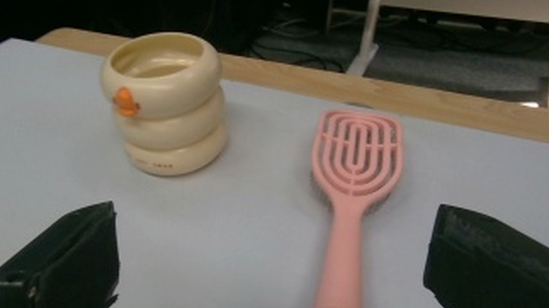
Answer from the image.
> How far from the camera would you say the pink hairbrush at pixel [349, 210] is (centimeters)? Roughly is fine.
About 28 centimeters.
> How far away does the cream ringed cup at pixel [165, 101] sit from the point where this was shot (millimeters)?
About 285 millimeters.
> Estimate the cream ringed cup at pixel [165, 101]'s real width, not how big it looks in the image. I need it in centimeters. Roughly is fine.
About 9 centimeters.
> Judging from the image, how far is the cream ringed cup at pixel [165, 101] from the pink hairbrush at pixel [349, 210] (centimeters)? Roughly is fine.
About 16 centimeters.
